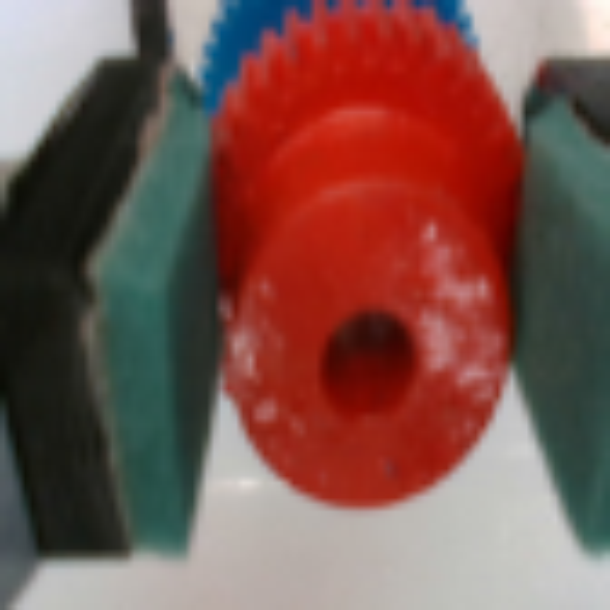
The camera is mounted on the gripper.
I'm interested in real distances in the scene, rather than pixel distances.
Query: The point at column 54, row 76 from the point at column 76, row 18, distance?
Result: approximately 3 centimetres
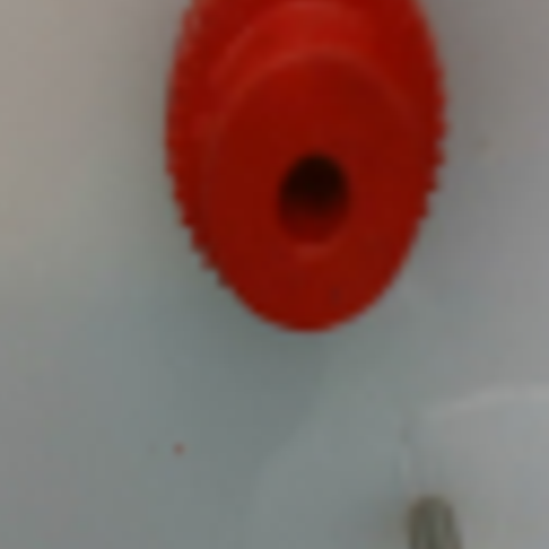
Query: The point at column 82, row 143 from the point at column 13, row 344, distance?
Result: approximately 9 centimetres
